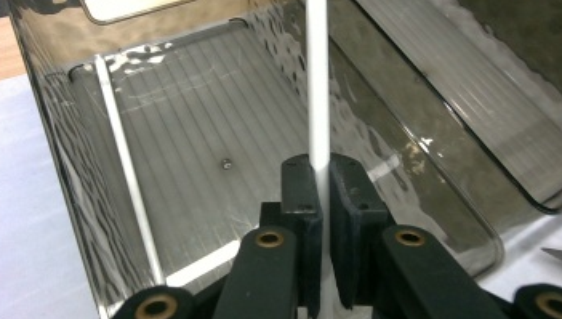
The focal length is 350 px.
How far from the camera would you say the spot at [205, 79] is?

27.2 cm

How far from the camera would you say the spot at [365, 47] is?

22.3 cm

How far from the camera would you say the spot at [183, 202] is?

22.4 cm

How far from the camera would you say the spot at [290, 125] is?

25.8 cm

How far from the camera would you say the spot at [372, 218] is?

7.5 cm

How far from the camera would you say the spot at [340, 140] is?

23.4 cm

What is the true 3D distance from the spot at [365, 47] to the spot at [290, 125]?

7.6 cm

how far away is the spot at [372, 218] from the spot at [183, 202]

17.1 cm

